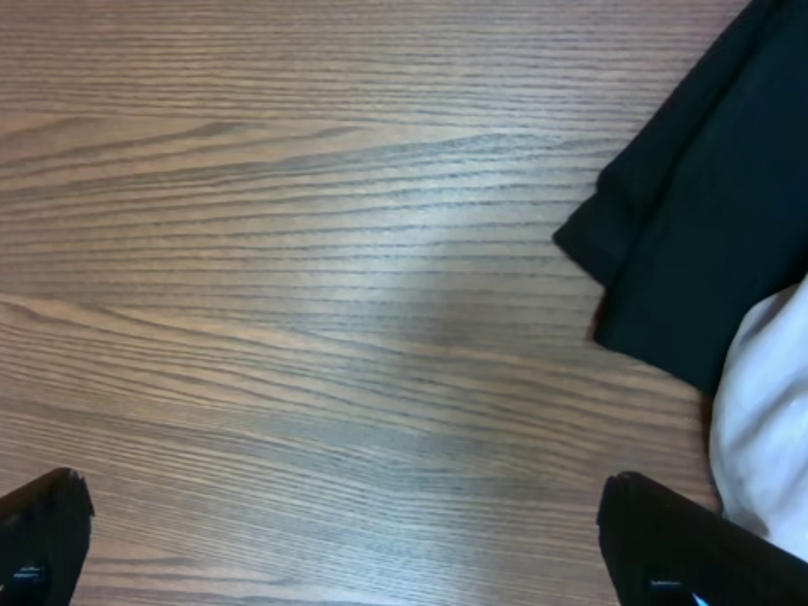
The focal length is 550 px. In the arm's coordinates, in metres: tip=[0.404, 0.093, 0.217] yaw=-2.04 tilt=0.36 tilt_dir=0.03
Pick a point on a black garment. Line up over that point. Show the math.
Black garment: at (731, 186)
Going straight down, the gripper lands at: (415, 318)
Gap right in the picture ≈ 0.151 m
Gap up in the picture ≈ 0.072 m
Picture right, in the arm's axes = (cos(yaw), sin(yaw)) = (cos(-2.04), sin(-2.04)) = (-0.452, -0.892)
Picture up, in the arm's axes = (-sin(yaw), cos(yaw)) = (0.892, -0.452)
Move = gap right × picture right + gap up × picture up = 0.151 × (-0.452, -0.892) + 0.072 × (0.892, -0.452) = (-0.004, -0.167) m
Goal = tip + move = (0.404, 0.093) + (-0.004, -0.167) = (0.400, -0.074) m
Distance to move = √((-0.004)² + (-0.167)²) = 0.167 m
Lined up before the move (within 0.02 m)? 0.167 ≥ 0.02, so no
